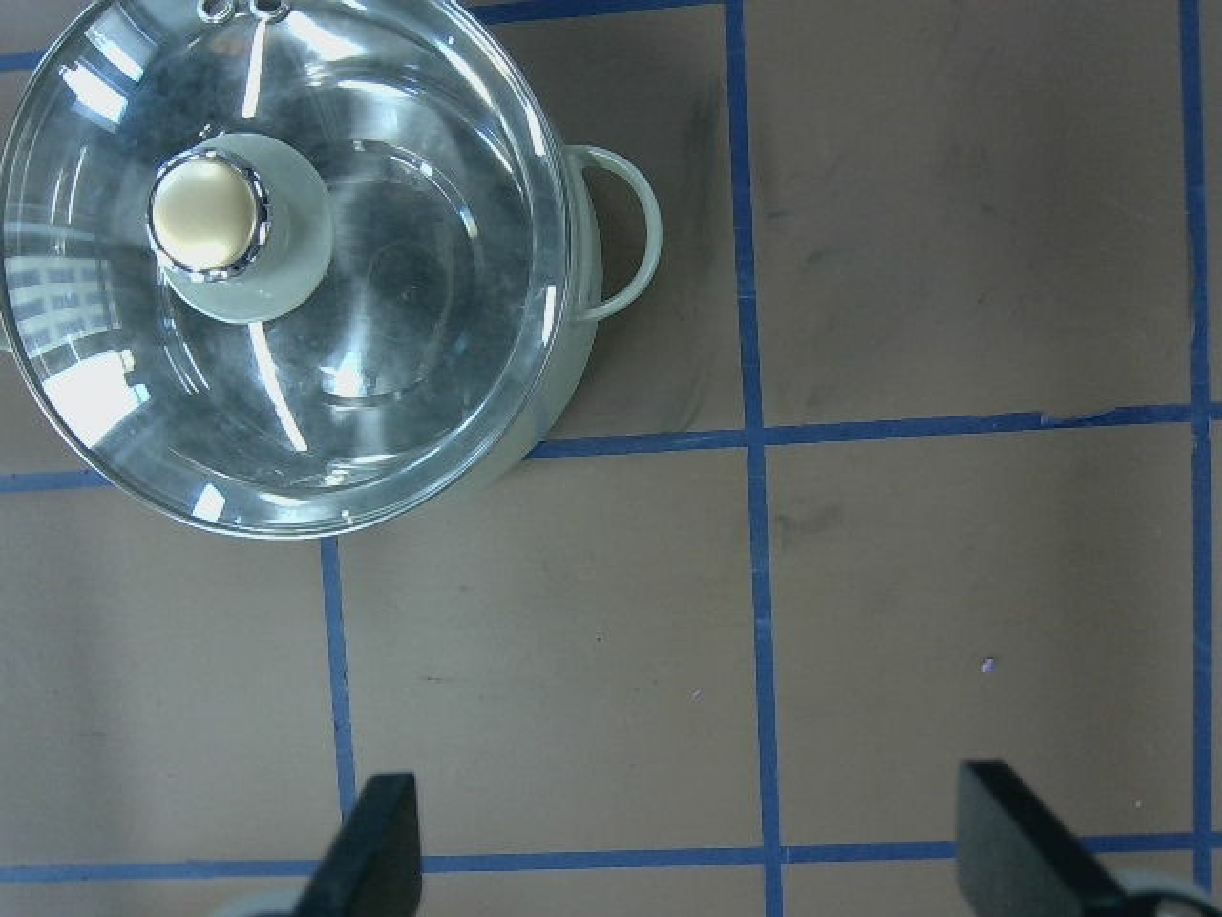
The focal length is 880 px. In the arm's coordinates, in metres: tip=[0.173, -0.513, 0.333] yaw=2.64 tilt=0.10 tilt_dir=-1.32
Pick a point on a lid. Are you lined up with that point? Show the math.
Lid: at (382, 325)
Spot straight below the gripper: (681, 550)
Offset right in the picture ≈ -0.144 m
Offset up in the picture ≈ 0.119 m
Picture right, in the arm's axes = (cos(yaw), sin(yaw)) = (cos(2.64), sin(2.64)) = (-0.877, 0.481)
Picture up, in the arm's axes = (-sin(yaw), cos(yaw)) = (-0.481, -0.877)
Move = offset right * picture right + offset up * picture up = -0.144 * (-0.877, 0.481) + 0.119 * (-0.481, -0.877) = (0.069, -0.174) m
Goal = tip + move = (0.173, -0.513) + (0.069, -0.174) = (0.242, -0.687) m
Length of the move = sqrt(0.069^2 + (-0.174)^2) = 0.187 m
Lined up (within 0.02 m)? 0.187 >= 0.02, so no
